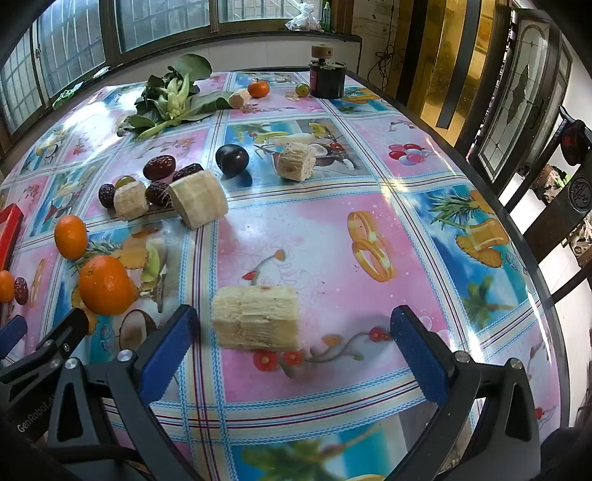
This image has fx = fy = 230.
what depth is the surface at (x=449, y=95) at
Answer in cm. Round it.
Roughly 77 cm from the viewpoint.
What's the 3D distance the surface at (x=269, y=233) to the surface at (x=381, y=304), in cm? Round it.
It comes to 8 cm.
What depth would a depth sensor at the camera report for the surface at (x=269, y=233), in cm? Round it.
I'd estimate 14 cm.
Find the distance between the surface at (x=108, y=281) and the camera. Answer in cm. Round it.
The surface at (x=108, y=281) sits about 9 cm away.
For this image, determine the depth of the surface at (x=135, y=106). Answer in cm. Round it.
Its depth is about 27 cm.
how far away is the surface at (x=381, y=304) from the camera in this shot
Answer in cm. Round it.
I'd estimate 11 cm.
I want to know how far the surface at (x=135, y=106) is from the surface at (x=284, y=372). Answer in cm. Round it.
I get 44 cm.
